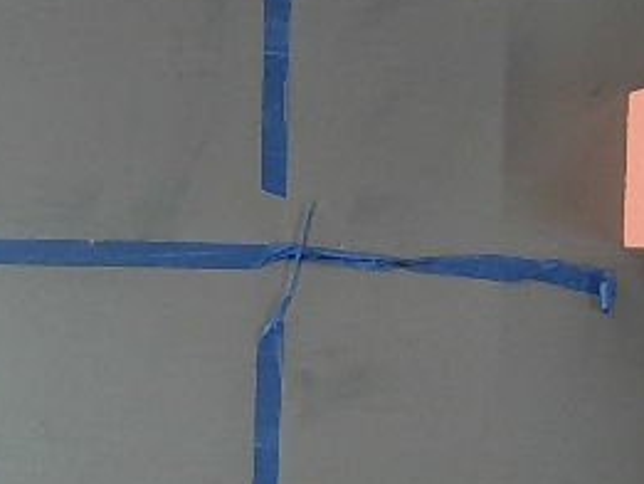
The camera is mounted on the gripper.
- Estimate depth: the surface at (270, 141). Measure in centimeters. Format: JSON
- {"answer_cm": 44.6}
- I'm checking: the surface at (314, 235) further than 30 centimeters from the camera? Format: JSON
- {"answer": true}
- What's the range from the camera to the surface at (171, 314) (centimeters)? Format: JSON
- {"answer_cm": 44.2}
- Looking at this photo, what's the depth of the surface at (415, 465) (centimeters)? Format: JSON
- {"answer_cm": 45.5}
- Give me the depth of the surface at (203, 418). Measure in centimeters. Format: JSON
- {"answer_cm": 44.4}
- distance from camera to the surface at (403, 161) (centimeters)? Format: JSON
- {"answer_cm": 45.2}
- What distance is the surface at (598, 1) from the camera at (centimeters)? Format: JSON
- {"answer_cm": 46.0}
